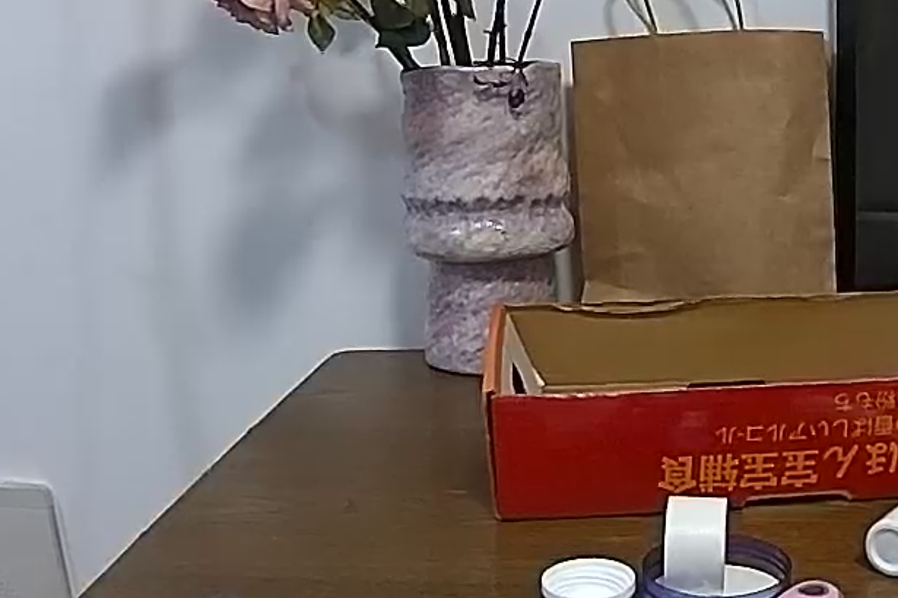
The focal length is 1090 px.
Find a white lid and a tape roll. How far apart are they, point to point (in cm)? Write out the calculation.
White lid: at (590, 589), depth ≈ 46.8 cm
Tape roll: at (697, 536), depth ≈ 46.4 cm
Offset across the image ≈ 5.2 cm
Depth offset = 46.8 - 46.4 = 0.4 cm
Distance = √(offset across the image² + depth offset²) = √(5.2² + 0.4²) = 5.2 cm
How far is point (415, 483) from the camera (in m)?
0.637
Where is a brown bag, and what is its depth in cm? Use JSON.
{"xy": [701, 161], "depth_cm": 86.0}
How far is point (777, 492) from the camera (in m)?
0.586
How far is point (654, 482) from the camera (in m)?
0.577
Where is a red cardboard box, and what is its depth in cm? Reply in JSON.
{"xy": [770, 468], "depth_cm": 58.1}
